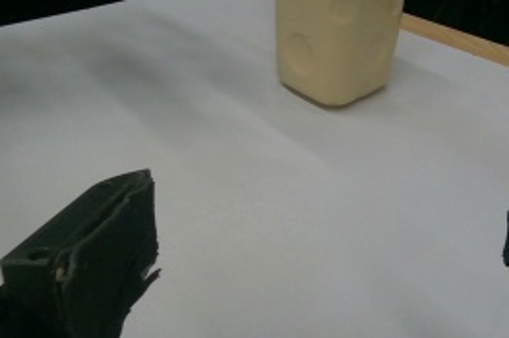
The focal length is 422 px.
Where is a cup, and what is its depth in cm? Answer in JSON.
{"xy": [341, 20], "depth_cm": 29.6}
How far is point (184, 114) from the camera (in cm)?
34.2
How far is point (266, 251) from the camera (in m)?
0.23
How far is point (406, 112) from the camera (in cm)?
34.4
